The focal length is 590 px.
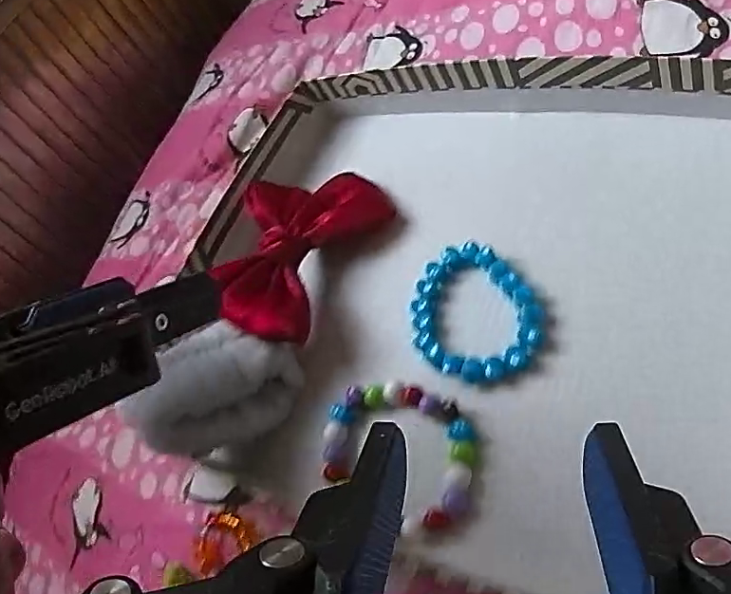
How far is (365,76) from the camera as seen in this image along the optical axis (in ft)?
1.061

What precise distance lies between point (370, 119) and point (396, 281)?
0.127 metres

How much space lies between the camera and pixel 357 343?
26.8 cm

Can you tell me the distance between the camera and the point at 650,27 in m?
0.270

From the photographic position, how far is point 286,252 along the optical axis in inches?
11.21

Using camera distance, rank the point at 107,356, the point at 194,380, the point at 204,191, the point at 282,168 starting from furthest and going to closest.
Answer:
the point at 204,191 → the point at 282,168 → the point at 194,380 → the point at 107,356

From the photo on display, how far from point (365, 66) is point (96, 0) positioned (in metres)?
0.360

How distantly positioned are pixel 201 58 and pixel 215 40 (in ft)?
0.100

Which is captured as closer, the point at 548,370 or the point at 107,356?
the point at 107,356

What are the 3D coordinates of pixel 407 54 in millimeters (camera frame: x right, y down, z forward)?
(23, -161, 367)

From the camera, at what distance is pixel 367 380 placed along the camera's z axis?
10.01 inches

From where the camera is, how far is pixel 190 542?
263 millimetres

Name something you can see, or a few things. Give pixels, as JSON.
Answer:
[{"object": "blue bead bracelet", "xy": [480, 313]}, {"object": "multicoloured bead bracelet", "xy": [460, 452]}, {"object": "white fluffy band", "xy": [290, 247]}]

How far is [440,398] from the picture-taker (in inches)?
9.13

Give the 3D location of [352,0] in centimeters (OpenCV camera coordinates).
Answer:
(-1.9, -24.0, 43.5)

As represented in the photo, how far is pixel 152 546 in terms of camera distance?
0.901 feet

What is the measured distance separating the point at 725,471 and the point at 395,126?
257 mm

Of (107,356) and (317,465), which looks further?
(317,465)
